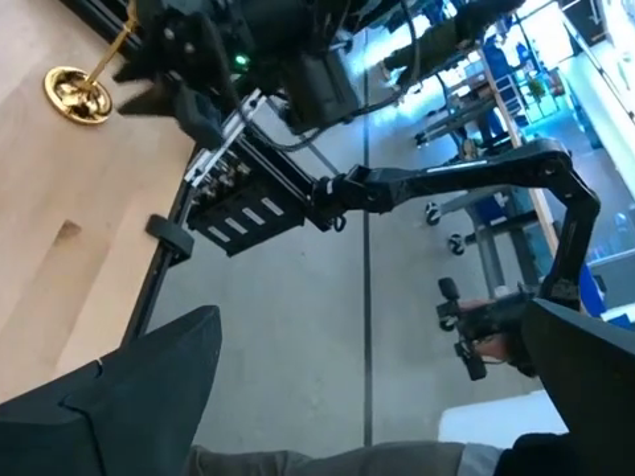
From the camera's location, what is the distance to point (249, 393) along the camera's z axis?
163.8cm

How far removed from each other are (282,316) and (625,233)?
13.391ft

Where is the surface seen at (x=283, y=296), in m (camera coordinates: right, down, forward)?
(-0.157, 0.277, 2.017)

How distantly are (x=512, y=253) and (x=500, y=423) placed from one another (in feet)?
6.587

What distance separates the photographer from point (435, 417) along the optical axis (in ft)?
9.213

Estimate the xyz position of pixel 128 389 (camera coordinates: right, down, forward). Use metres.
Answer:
(-0.030, 0.024, 0.068)

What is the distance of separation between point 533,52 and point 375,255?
136.40 inches

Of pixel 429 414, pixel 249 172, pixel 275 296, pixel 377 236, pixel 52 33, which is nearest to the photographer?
pixel 52 33

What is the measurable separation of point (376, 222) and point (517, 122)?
2588 mm

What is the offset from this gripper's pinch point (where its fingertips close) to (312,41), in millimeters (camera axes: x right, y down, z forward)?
(-17, -188, 257)

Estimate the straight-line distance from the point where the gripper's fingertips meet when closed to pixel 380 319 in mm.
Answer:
2665

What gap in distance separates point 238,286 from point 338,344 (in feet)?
2.322

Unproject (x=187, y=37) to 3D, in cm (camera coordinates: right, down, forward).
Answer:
(-10.7, -16.5, 35.5)

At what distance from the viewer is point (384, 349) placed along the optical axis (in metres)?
2.605

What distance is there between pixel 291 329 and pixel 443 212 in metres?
2.693

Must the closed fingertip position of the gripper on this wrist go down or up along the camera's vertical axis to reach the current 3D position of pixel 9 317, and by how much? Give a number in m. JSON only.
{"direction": "down", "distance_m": 0.043}

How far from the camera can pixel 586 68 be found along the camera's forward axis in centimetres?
474.0

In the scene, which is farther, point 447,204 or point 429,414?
point 447,204

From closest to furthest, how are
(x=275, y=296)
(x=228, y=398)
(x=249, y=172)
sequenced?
(x=249, y=172) < (x=228, y=398) < (x=275, y=296)

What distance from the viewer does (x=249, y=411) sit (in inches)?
63.20

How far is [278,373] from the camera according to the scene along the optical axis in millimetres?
1803

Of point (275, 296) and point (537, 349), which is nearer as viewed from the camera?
point (537, 349)

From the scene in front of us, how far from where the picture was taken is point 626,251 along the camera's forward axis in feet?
13.887

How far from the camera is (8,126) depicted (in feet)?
1.304

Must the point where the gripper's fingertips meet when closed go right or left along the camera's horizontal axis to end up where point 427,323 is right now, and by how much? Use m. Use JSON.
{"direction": "right", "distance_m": 0.842}

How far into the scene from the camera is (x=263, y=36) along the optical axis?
375 millimetres
